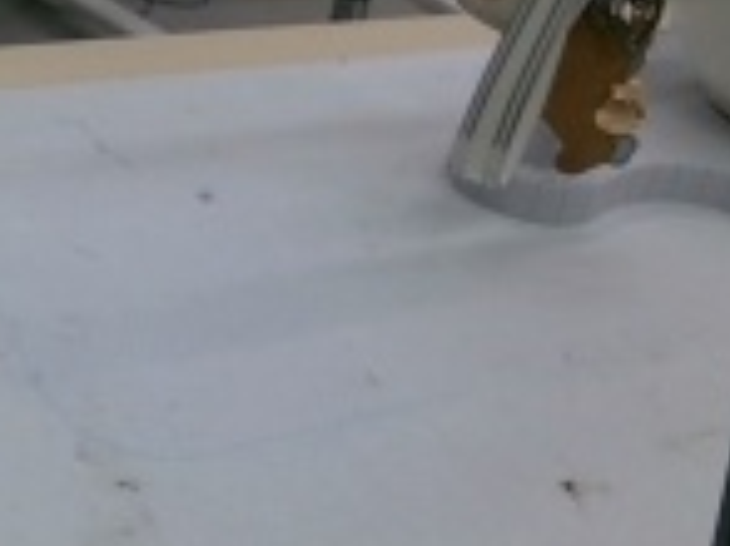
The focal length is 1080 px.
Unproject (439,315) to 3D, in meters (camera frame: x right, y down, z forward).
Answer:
(0.021, 0.013, 0.349)

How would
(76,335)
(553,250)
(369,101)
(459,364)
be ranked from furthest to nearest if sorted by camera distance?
(369,101), (553,250), (459,364), (76,335)

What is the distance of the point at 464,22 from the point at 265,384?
0.372 m

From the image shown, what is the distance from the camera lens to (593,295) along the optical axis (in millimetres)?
379

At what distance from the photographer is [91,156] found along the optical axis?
1.253 feet

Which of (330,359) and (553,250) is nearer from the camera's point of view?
(330,359)

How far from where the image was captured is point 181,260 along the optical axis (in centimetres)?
33.9

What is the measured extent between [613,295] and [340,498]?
14.8 centimetres

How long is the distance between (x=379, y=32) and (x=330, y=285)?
10.52 inches

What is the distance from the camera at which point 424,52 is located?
1.759 ft

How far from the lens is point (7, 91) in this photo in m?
0.407

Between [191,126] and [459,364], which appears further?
[191,126]

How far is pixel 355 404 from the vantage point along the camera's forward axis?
0.302m

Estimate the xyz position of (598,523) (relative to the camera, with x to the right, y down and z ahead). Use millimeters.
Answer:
(55, 62, 287)

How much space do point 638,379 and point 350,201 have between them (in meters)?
0.113

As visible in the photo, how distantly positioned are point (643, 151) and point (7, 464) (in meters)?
0.286

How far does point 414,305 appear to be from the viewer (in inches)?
13.73

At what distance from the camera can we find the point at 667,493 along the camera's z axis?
11.95 inches

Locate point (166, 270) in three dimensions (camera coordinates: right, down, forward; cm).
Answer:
(-6.2, -0.1, 33.4)

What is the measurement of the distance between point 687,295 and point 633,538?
0.128m

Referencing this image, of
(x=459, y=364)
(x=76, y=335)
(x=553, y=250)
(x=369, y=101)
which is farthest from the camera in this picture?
(x=369, y=101)

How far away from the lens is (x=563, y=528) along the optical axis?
0.282 metres
